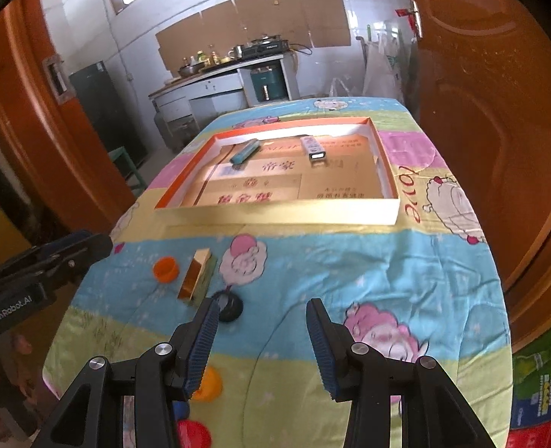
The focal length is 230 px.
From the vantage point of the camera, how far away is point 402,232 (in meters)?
0.212

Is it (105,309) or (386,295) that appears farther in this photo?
(105,309)

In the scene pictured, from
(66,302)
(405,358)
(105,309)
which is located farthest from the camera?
(66,302)

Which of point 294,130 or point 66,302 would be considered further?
point 294,130

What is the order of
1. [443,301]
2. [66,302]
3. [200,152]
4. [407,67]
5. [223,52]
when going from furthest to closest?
[223,52] > [407,67] > [200,152] > [66,302] > [443,301]

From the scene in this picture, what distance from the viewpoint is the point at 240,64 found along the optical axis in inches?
53.99

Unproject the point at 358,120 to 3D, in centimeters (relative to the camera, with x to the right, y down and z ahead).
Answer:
(14.3, -18.0, 35.9)

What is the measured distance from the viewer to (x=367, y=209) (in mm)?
216

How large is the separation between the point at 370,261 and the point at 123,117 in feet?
9.854

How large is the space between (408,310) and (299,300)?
0.306ft

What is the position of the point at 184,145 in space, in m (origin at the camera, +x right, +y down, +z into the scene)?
(-0.871, -0.779, 2.067)

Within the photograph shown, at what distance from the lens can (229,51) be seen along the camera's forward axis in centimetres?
170.2

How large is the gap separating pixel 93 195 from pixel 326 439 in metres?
0.447

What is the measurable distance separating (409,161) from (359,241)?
0.179 metres

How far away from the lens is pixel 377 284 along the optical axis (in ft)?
0.596

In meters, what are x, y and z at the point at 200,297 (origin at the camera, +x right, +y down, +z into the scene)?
(-0.071, 0.069, 0.205)

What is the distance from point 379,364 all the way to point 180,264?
9.31 inches

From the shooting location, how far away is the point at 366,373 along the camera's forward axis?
0.059 m

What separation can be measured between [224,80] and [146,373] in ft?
6.074

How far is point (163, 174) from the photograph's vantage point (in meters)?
0.436

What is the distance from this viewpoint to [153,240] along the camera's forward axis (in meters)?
0.291

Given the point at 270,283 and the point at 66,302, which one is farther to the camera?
the point at 66,302

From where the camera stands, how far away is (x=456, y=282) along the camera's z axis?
0.161 metres
